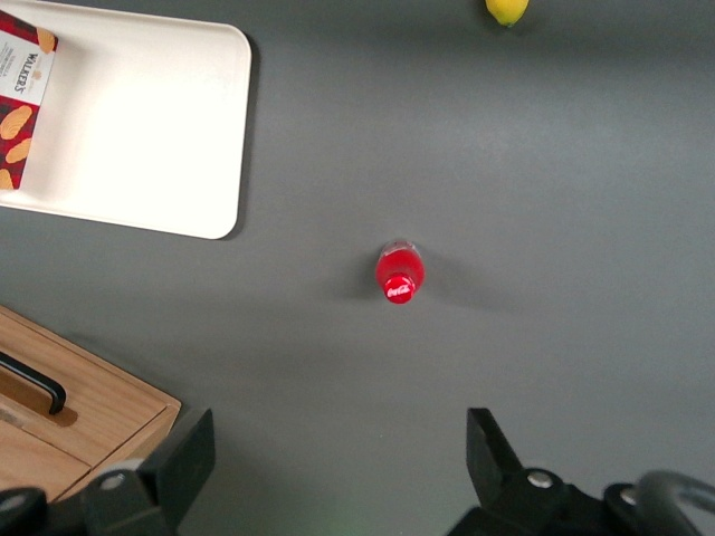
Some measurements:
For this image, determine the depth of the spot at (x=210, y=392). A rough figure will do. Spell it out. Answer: Six hundred nine millimetres
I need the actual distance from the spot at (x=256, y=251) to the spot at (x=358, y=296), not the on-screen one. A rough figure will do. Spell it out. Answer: One hundred forty-seven millimetres
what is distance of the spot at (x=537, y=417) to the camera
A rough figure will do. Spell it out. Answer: Five hundred eighty-two millimetres
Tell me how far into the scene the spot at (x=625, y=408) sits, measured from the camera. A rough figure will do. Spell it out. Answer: Five hundred seventy-one millimetres
